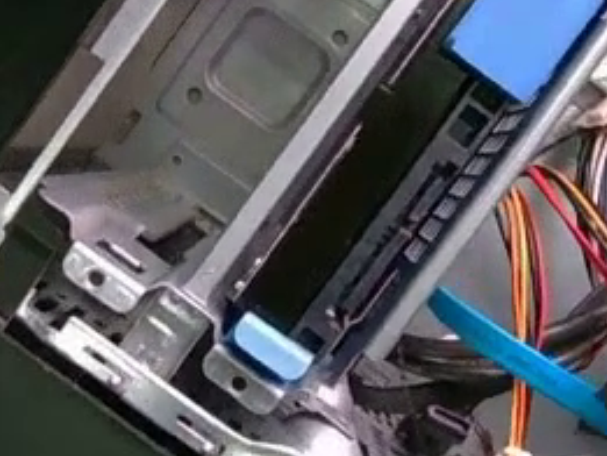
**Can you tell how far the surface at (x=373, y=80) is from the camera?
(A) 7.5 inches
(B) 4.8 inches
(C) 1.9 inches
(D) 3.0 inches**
(A) 7.5 inches

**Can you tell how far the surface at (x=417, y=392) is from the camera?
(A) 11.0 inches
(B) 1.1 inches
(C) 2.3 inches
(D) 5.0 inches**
(A) 11.0 inches

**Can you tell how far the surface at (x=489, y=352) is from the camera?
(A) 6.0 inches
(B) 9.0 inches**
(B) 9.0 inches

